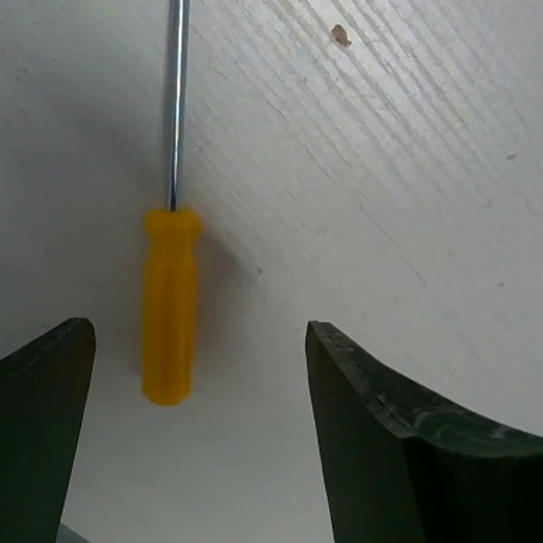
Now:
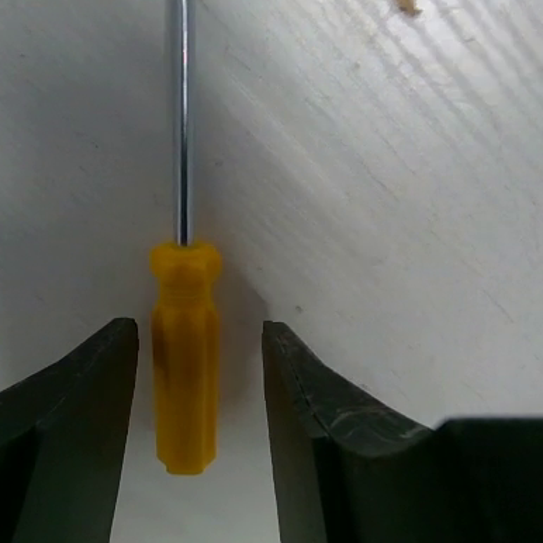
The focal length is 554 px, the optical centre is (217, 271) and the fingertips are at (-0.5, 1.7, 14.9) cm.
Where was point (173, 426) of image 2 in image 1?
[157, 363]
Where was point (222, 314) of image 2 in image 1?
[200, 270]
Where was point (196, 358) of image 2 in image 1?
[179, 303]
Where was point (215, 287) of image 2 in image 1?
[196, 246]
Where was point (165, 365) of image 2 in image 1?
[152, 309]
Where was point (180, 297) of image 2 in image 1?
[169, 251]
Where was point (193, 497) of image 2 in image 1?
[168, 433]
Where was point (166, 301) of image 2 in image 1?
[157, 254]
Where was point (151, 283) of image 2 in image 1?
[143, 242]
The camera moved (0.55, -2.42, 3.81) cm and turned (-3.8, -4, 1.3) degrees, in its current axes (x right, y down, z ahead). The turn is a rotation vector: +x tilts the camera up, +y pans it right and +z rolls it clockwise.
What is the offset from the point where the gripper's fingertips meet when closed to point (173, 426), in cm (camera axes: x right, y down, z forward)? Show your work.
In image 1: (157, 363)
Lens distortion: small
Corrected for the turn = (157, 363) rotated by (3.8, 4, -1.3) degrees = (198, 326)
Disparity in y = 326 - 426 = -100 px
Pixels from centre = 326 - 271 = 55 px
Depth = (focal length · move down - pixels from centre · move ahead) / disparity = (554 · (-2.42) - 55 · 3.81) / (-100) = (-1340.68 - 209.55) / (-100) = -1550.23 / (-100) = 15.5 cm
Right of the camera = (x - centre x) · depth / focal length = (173 - 217) · 15.5 / 554 = -1.2 cm
Down from the camera = (y - centre y) · depth / focal length = (426 - 271) · 15.5 / 554 = 4.3 cm
From the fingertips = (right, down, depth) - fingertips = (-1.2, 4.3, 15.5) - (-0.5, 1.7, 14.9) = (-0.7, 2.6, 0.6) cm
Between the fingers? no
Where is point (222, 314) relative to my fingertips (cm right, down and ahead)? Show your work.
In image 1: (200, 270)
Lens distortion: small
Corrected for the turn = (200, 270) rotated by (3.8, 4, -1.3) degrees = (238, 233)
Disparity in y = 233 - 314 = -81 px
Pixels from centre = 233 - 271 = -38 px
Depth = (focal length · move down - pixels from centre · move ahead) / disparity = (554 · (-2.42) - (-38) · 3.81) / (-81) = (-1340.68 - (-144.78)) / (-81) = -1195.9 / (-81) = 14.8 cm
Right of the camera = (x - centre x) · depth / focal length = (222 - 217) · 14.8 / 554 = 0.1 cm
Down from the camera = (y - centre y) · depth / focal length = (314 - 271) · 14.8 / 554 = 1.1 cm
From the fingertips = (right, down, depth) - fingertips = (0.1, 1.1, 14.8) - (-0.5, 1.7, 14.9) = (0.6, -0.6, -0.1) cm
Between the fingers? yes
